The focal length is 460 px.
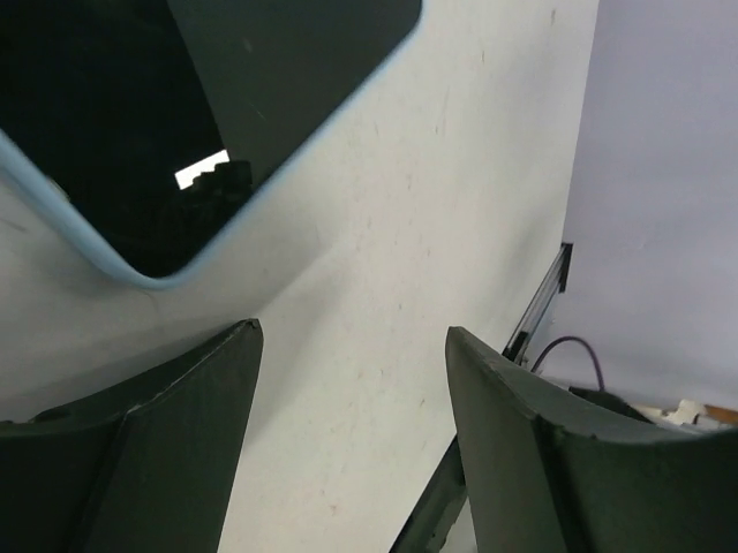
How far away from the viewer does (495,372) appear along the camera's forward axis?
0.10 metres

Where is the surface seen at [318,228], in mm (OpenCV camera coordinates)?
(-18, -20, 170)

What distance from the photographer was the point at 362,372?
229 mm

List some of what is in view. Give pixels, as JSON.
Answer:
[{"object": "black rail", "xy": [536, 307]}]

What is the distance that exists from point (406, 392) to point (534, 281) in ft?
1.07

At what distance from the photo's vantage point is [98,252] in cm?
9.5

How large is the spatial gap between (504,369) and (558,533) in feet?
0.13

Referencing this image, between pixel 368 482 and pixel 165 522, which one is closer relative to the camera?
pixel 165 522

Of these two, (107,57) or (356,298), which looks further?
(356,298)

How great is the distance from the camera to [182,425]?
3.55 inches

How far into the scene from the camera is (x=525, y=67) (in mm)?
323

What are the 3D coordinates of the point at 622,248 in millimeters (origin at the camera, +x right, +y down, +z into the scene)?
(379, -50, 668)

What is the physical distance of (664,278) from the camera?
663 millimetres

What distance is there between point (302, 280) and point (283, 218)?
28mm

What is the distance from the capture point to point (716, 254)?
0.61m

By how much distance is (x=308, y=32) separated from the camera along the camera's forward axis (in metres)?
0.13

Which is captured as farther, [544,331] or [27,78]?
[544,331]

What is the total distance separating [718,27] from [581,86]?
14.6 centimetres
